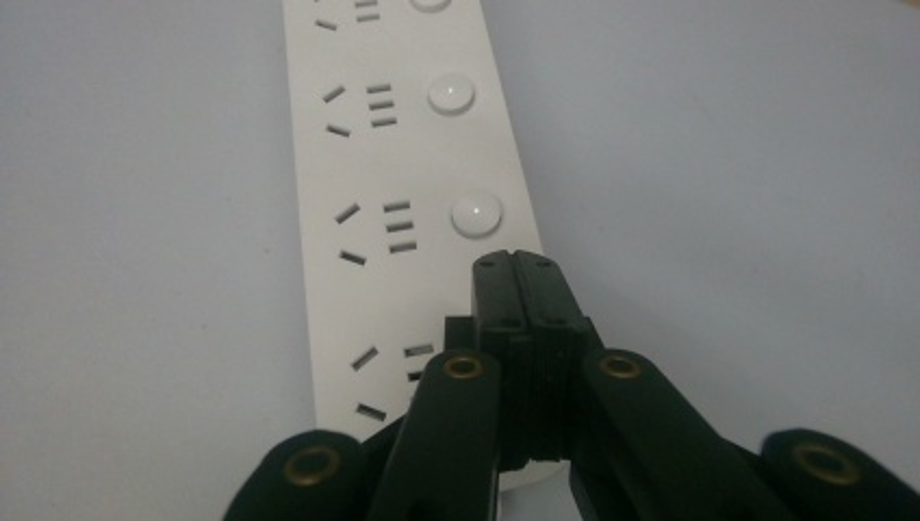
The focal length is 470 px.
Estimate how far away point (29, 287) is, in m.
0.159
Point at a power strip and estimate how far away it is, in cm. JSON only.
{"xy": [380, 163], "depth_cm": 13.9}
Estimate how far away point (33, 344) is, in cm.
15.2
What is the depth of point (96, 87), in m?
0.185
